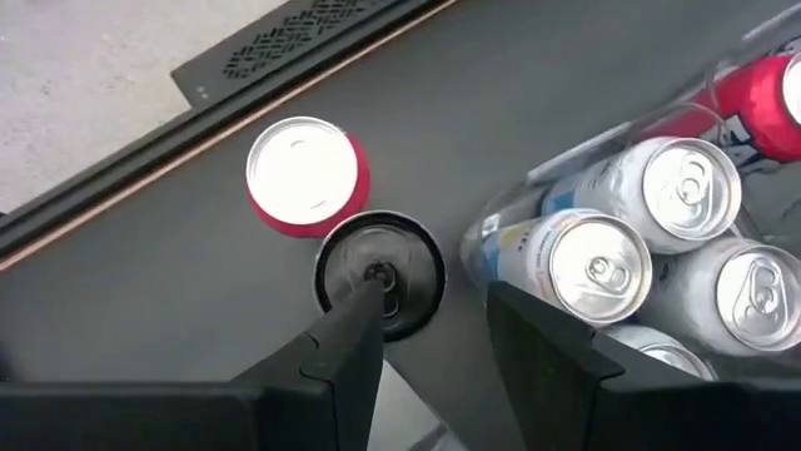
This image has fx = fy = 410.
The Euclidean distance from the gripper fingertips to the grey can @ (724, 301) is eighteen centimetres.
Relative to where the gripper currently aims, the red can @ (307, 173) lies six centimetres left and one centimetre up.
Centering the claw on the silver-white can @ (666, 187) means moving it thirteen centimetres right and zero centimetres up.
The fingertips would draw level with the silver-white can @ (666, 187) after a forward move of eleven centimetres.
